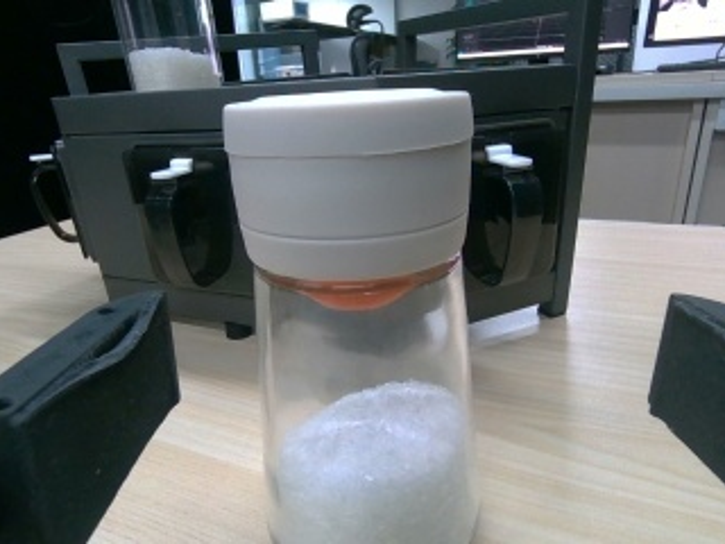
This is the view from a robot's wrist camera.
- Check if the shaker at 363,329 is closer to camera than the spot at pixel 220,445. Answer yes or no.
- Yes.
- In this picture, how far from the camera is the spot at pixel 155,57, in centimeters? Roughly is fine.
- 30 centimeters.
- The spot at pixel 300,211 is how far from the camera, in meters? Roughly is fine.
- 0.10 meters.
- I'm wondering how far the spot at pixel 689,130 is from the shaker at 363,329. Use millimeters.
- 1740 millimeters.
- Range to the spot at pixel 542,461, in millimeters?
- 194 millimeters.
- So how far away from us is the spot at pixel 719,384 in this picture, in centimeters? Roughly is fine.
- 7 centimeters.
